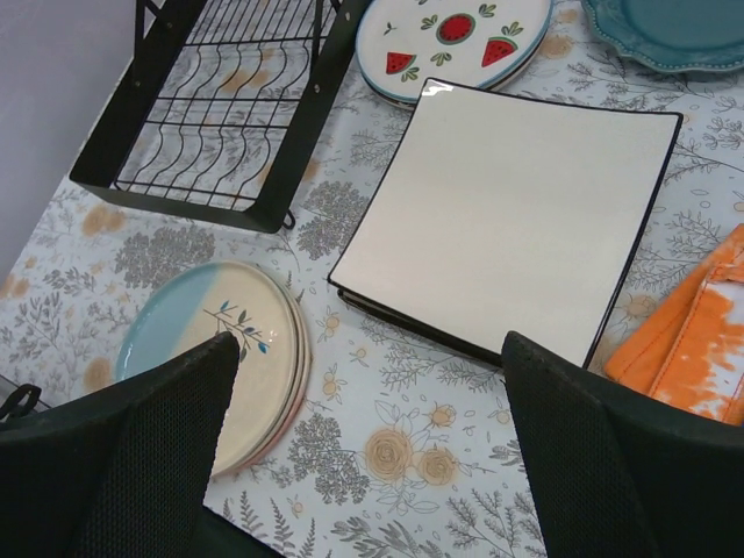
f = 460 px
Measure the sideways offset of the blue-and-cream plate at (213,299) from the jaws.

0.162 metres to the left

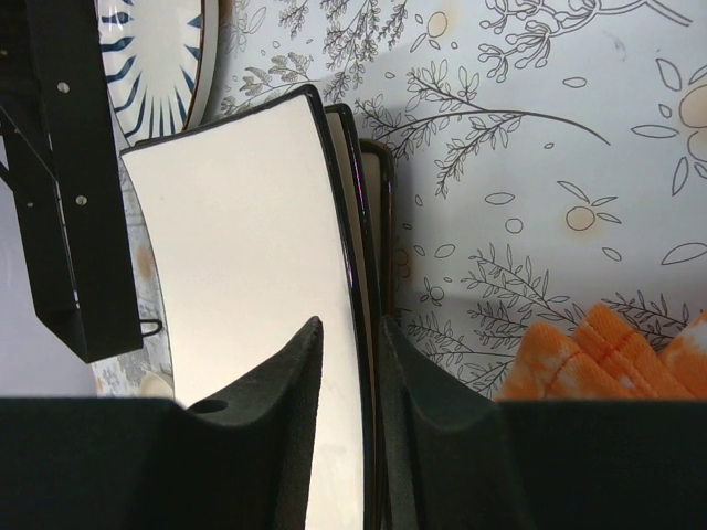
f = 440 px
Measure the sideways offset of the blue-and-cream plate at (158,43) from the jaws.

0.146 metres to the left

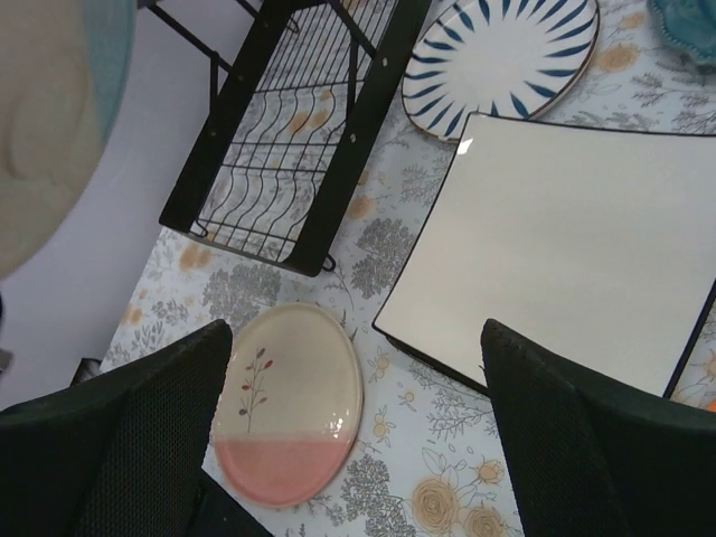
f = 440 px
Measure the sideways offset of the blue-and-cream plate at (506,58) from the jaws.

0.150 metres to the right

